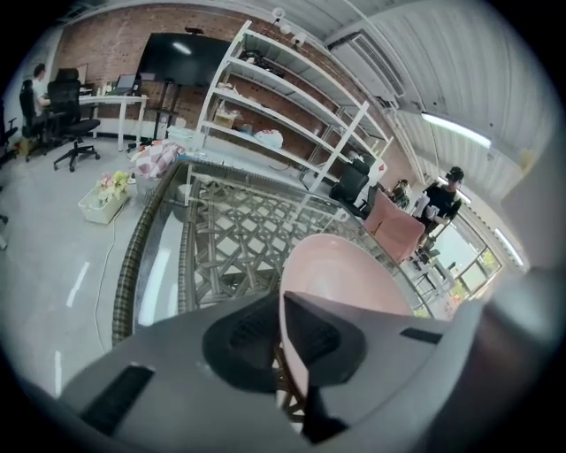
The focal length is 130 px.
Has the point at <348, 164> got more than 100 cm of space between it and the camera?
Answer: Yes.
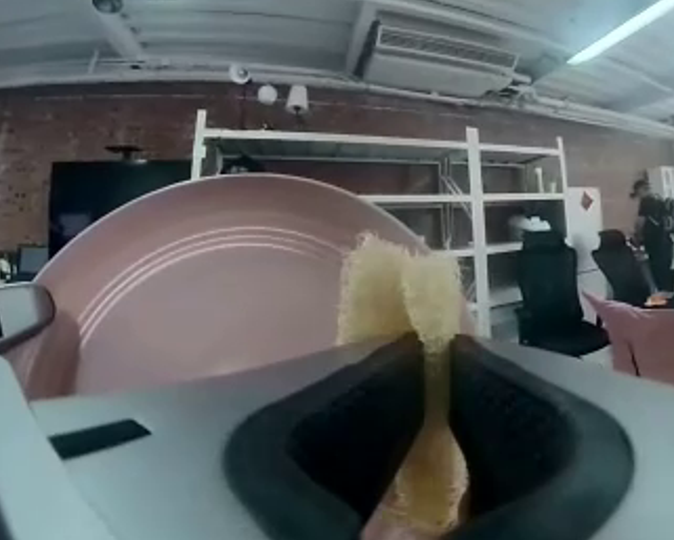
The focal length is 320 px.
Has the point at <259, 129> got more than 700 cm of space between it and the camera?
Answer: No.
